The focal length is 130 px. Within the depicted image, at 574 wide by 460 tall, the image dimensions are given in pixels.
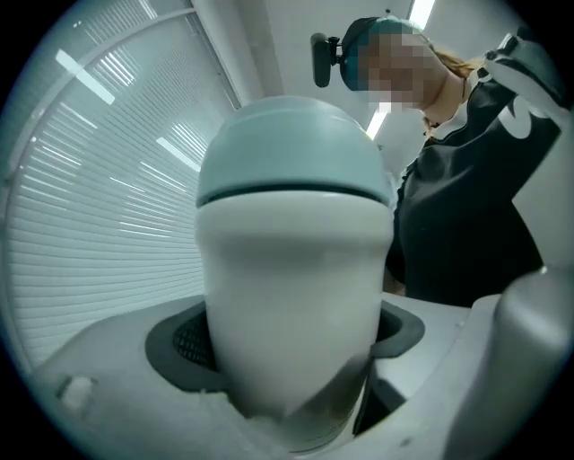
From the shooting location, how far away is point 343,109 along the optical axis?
1.80 m

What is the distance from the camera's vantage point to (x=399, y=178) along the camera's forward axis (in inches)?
113.53
